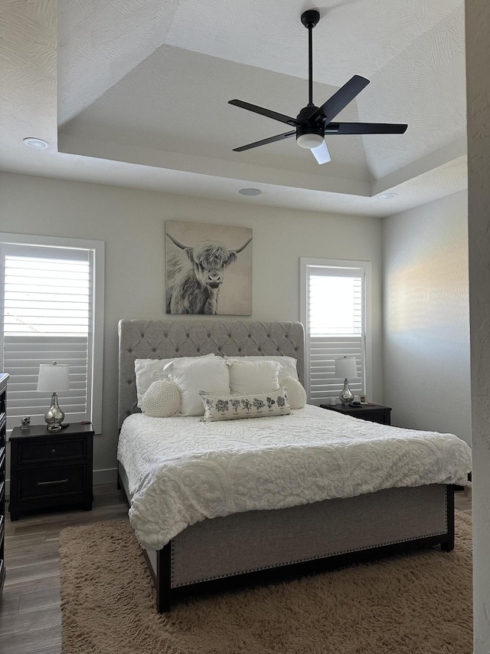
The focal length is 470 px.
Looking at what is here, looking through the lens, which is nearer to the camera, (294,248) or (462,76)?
(462,76)

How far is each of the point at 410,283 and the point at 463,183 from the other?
3.86ft

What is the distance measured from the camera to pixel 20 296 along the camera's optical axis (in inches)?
159

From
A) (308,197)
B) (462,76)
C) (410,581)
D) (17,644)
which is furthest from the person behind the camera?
(308,197)

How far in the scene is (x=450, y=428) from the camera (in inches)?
177

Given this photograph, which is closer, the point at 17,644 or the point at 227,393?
the point at 17,644

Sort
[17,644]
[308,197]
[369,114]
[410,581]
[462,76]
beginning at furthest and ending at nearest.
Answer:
[308,197], [369,114], [462,76], [410,581], [17,644]

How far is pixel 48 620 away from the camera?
2.19m

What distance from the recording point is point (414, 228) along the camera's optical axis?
5.02 meters

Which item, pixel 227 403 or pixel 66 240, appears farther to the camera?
pixel 66 240

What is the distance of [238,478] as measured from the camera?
2312 mm

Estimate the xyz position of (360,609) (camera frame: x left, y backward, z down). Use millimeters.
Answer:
(-553, -2254, 1357)

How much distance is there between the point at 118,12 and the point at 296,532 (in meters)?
2.89

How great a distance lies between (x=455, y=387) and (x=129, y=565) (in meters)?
3.28

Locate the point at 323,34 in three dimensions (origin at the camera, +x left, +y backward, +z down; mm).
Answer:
(-512, -3062, -1909)

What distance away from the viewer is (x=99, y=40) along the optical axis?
2.62 meters

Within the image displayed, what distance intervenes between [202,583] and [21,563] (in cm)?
120

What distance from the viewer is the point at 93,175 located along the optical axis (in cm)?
407

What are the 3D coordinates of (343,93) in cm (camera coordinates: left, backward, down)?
(-48, -230, -115)

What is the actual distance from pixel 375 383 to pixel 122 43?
418 centimetres

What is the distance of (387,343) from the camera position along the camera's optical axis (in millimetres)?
5406

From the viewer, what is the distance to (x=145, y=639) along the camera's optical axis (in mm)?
2039

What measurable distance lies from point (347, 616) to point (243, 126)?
353 cm
